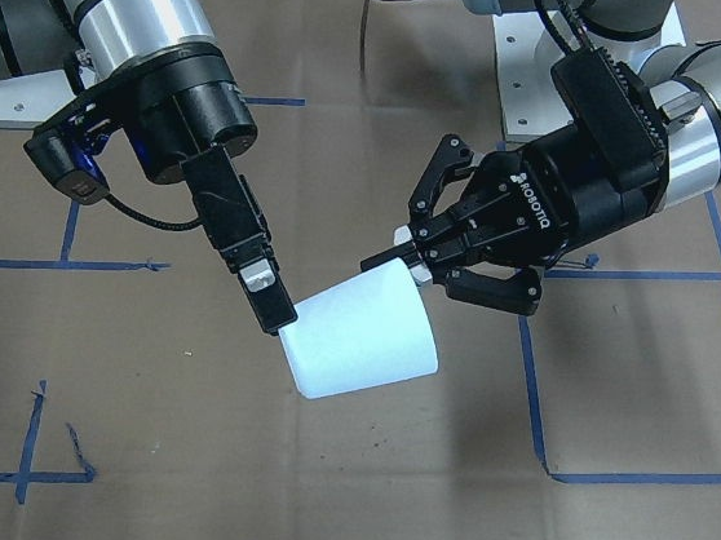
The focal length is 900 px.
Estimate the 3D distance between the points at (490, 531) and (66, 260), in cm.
52.3
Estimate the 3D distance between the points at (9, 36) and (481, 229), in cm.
34.7
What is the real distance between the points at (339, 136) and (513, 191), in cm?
54.2
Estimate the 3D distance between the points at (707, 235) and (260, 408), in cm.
54.5
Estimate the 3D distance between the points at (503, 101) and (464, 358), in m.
0.364
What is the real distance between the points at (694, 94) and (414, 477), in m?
0.445
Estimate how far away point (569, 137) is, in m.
0.553
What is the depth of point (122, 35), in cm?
52.7
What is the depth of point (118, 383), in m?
0.899
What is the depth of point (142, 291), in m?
0.948
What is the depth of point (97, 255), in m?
0.969
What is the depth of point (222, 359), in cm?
91.1
